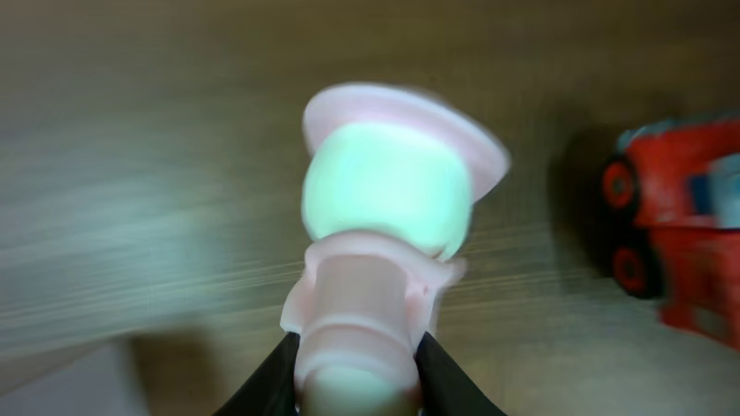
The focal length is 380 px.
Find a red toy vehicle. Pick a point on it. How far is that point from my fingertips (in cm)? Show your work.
Where the fingertips would meet: at (365, 344), depth ≈ 9.5 cm
Red toy vehicle: at (672, 171), depth ≈ 16.0 cm
Ahead = object depth - fingertip depth = 16.0 - 9.5 = 6.5 cm
Right of the fingertips ≈ 13.2 cm
Down from the fingertips ≈ -5.0 cm
Distance = √(ahead² + right² + down²) = √(6.5² + 13.2² + (-5.0)²) = 15.5 cm
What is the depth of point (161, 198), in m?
0.234
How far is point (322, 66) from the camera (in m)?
0.223
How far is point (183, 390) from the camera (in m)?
0.235
